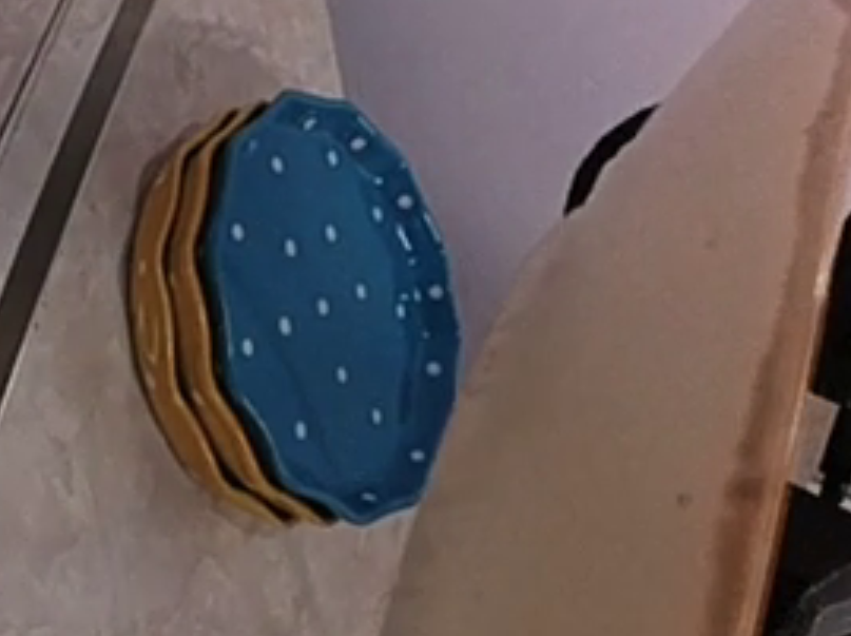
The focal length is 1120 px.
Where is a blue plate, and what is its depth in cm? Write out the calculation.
Pixel: (327, 264)
Edge pixels: (298, 91), (367, 519)
Size in the image = √((367 - 298)² + (519 - 91)²) = 434 px
Actual size ≈ 19.1 cm
Depth = focal length · actual size / size in the image = 1120 · 19.1 / 434 = 49.3 cm
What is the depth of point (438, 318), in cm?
56.8
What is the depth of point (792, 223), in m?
0.06
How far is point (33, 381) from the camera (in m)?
0.39
